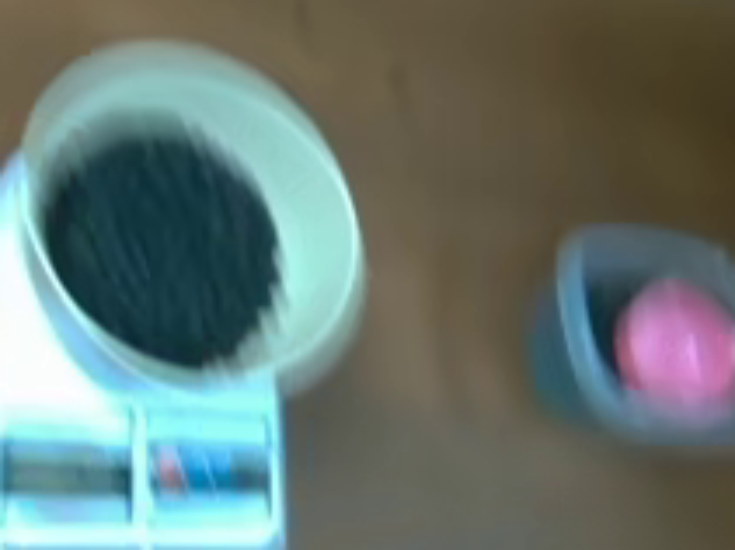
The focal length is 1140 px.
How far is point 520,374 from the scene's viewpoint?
27.77 inches

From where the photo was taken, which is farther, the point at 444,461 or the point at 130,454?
the point at 444,461

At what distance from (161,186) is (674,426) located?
0.34 m

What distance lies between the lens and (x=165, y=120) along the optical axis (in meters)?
0.57

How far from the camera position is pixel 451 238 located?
28.16 inches

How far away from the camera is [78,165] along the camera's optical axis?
0.54 m

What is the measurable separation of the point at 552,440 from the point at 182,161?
28.8 centimetres

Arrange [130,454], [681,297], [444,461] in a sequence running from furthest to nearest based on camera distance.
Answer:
[681,297], [444,461], [130,454]

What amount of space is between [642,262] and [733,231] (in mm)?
175

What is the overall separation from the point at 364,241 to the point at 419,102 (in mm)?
120

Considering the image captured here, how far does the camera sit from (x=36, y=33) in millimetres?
613

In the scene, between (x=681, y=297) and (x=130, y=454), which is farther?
(x=681, y=297)

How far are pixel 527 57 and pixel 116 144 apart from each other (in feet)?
1.21

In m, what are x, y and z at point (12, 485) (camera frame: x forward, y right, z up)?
(0.504, -0.158, -0.093)

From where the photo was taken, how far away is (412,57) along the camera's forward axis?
75.6cm

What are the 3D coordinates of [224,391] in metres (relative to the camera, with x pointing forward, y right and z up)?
(0.570, -0.072, -0.057)

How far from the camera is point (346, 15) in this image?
738 mm

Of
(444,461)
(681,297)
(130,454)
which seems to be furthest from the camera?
(681,297)

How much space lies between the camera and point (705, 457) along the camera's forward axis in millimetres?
761

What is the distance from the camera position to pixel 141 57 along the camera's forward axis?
64.3cm

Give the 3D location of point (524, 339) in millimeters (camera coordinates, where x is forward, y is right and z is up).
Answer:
(716, 97, -39)

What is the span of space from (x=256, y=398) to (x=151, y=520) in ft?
0.27

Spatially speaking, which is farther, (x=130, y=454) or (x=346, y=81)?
(x=346, y=81)
